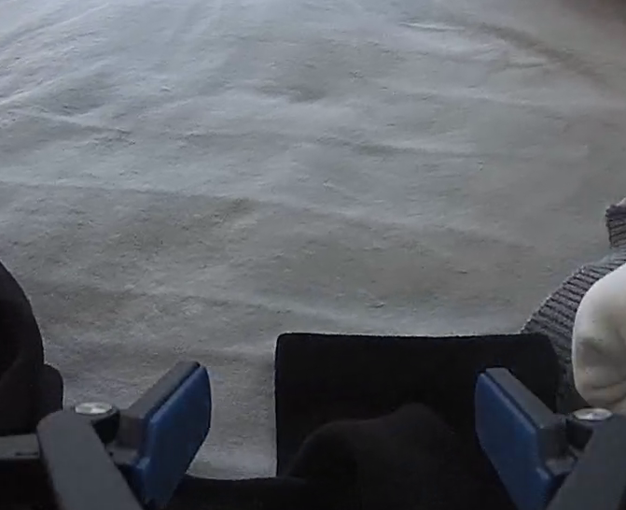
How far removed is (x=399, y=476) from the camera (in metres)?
0.15

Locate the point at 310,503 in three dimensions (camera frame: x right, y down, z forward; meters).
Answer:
(-0.001, 0.058, 0.155)

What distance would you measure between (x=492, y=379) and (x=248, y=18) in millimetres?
398

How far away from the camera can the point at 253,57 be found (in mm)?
412

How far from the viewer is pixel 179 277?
25.9 centimetres

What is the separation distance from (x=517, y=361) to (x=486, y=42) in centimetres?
28.8

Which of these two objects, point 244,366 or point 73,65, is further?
point 73,65

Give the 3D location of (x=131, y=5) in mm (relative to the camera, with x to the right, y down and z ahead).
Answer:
(-142, -191, 500)

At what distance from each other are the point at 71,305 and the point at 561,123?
0.835ft

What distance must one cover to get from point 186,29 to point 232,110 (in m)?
0.13

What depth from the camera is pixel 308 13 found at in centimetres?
47.0

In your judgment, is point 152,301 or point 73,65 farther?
point 73,65

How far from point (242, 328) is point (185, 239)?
5.6 centimetres

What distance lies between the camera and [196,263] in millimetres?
265

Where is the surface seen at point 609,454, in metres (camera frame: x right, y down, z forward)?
(0.037, 0.026, 0.080)

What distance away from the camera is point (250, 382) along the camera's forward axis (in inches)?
8.73

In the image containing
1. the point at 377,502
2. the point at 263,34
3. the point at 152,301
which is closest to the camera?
the point at 377,502

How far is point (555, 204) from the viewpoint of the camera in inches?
11.42

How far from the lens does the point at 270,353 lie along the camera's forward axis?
232mm

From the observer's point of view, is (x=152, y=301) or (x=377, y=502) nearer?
(x=377, y=502)

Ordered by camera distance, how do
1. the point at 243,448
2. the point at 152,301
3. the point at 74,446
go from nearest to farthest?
the point at 74,446, the point at 243,448, the point at 152,301

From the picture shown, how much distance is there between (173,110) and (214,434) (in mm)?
209

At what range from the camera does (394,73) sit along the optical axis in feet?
1.29
